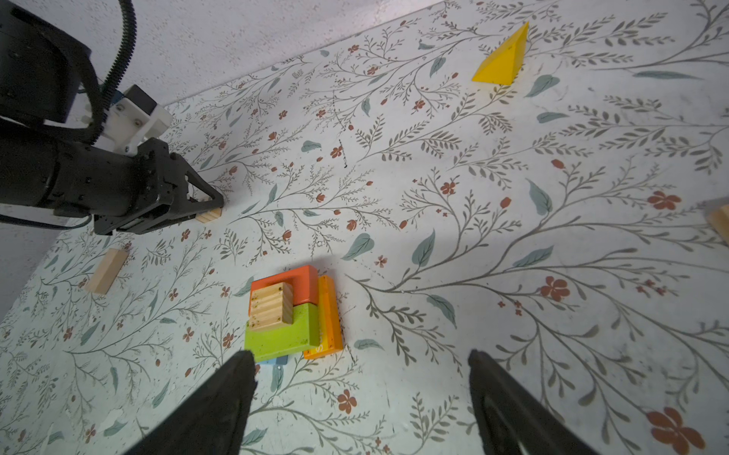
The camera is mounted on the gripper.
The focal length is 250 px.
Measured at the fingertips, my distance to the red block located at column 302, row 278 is 5.1 inches.
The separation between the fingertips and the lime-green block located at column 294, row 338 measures 4.5 inches.
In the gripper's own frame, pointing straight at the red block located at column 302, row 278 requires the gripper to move down.
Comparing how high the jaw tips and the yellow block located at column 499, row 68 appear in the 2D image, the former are lower.
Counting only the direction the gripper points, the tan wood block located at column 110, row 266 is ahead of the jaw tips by 9.4 inches.
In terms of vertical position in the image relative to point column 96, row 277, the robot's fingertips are further down.
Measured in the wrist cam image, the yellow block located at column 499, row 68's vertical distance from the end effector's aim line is 4.0 inches up.
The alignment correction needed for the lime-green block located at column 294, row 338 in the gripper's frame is 1.9 inches left and 2.9 inches down.
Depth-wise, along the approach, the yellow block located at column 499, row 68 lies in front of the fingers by 8.8 inches.
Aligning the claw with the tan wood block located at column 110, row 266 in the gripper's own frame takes 14.0 inches left and 5.1 inches down.
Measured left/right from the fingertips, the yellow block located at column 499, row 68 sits 5.5 inches right.
